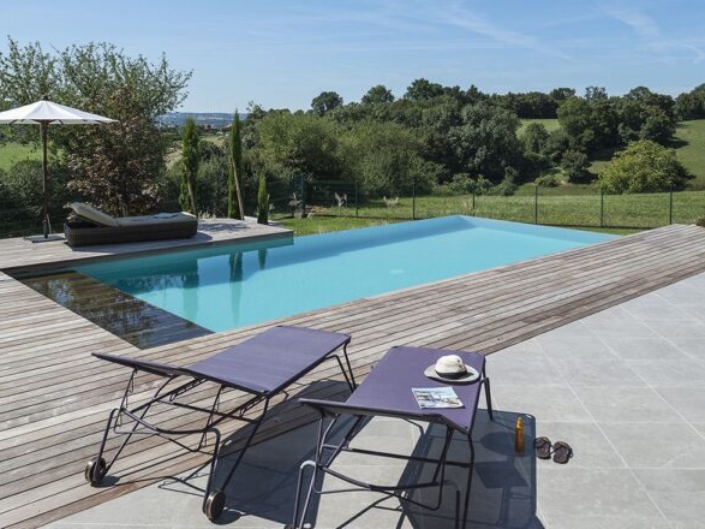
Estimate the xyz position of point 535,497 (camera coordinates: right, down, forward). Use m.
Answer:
(0.86, 1.10, 2.87)

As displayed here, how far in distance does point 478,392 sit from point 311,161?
1862 centimetres

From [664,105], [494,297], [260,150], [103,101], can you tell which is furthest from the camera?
[664,105]

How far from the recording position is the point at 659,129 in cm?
4239

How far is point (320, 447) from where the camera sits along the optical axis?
2.69m

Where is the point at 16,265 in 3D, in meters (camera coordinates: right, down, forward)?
(-4.36, 0.01, 7.98)

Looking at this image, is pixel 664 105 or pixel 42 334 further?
pixel 664 105

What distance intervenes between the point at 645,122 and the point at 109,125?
134 feet

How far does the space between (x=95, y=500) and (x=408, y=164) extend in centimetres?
2472

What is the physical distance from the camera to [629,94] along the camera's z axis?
47.2 m

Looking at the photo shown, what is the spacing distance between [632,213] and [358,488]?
1609 cm

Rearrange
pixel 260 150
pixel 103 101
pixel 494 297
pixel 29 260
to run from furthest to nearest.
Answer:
pixel 260 150 > pixel 103 101 > pixel 29 260 > pixel 494 297

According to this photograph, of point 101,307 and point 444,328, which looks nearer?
point 444,328

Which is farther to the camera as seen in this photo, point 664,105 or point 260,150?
point 664,105

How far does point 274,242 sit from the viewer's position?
1121 centimetres

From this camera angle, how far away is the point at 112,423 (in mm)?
3602

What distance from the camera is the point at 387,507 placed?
9.16ft

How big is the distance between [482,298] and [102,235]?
5.95 m

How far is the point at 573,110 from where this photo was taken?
44.0m

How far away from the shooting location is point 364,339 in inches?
204

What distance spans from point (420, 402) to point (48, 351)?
11.0 feet

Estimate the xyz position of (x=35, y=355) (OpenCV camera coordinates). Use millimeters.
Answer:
(-2439, 698, 4729)

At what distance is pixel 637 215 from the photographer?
53.0ft
